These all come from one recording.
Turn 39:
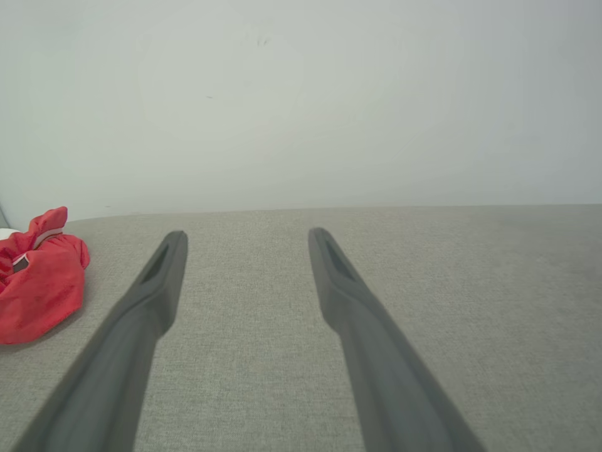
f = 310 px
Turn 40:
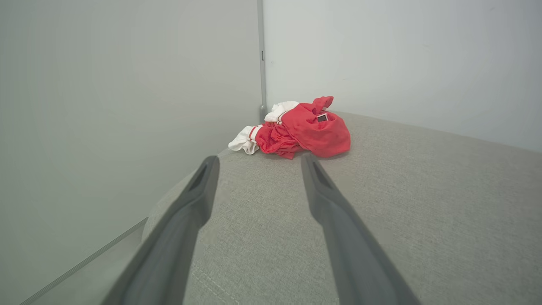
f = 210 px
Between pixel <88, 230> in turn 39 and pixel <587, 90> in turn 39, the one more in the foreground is pixel <88, 230> in turn 39.
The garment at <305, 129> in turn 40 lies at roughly 33.1 centimeters from the camera.
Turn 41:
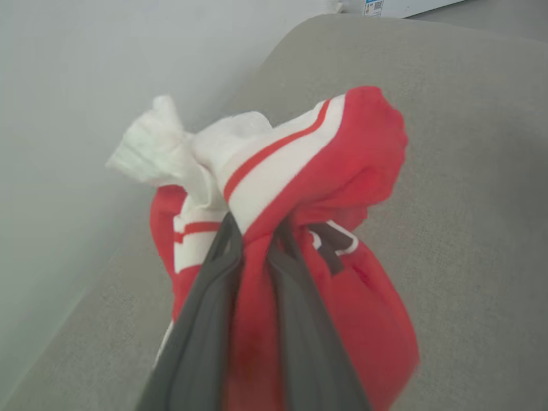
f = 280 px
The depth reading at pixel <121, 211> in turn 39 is 67.2 centimeters.
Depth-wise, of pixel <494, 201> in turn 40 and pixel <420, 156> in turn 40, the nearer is pixel <494, 201> in turn 40.
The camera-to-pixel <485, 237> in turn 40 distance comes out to 21.0 centimeters.
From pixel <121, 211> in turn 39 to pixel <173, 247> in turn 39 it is 69.8 centimeters.
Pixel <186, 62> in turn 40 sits 58.3 centimeters from the camera.
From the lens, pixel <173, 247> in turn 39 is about 8.9 centimeters away.
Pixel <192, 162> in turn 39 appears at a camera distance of 63.1 centimeters.
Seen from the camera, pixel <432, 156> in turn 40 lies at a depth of 34.0 centimeters.
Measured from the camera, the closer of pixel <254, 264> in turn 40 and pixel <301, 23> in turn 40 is pixel <254, 264> in turn 40.
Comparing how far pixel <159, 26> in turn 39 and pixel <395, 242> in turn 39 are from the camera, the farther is pixel <159, 26> in turn 39.
